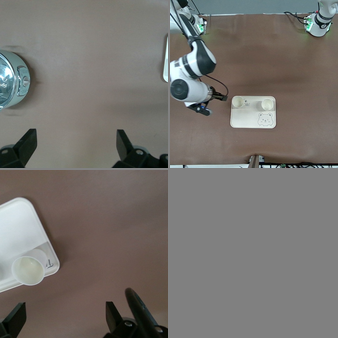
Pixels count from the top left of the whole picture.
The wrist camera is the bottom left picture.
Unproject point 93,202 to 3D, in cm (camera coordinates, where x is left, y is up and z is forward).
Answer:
(-2.2, 13.0, 34.0)

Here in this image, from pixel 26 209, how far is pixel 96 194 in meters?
0.178

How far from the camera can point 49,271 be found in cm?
39.6

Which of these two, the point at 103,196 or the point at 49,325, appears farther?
the point at 49,325

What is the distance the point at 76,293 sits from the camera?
0.435 metres

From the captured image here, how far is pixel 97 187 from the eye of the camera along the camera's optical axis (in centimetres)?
32.9

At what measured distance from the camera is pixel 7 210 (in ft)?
1.081

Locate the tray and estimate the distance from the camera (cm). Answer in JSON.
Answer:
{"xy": [7, 229], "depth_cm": 34.7}

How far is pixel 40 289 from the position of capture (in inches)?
16.68

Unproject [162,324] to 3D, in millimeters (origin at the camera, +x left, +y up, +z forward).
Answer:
(-282, -254, 501)

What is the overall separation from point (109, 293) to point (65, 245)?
0.687 feet

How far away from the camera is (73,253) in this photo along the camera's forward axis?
387mm

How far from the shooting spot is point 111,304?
139 millimetres

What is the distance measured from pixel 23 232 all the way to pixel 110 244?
0.781ft

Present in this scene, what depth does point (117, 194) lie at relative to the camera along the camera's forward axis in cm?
33.8

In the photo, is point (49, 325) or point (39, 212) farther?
point (49, 325)

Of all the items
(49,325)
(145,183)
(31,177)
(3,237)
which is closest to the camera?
(31,177)

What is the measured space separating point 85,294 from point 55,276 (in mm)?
115
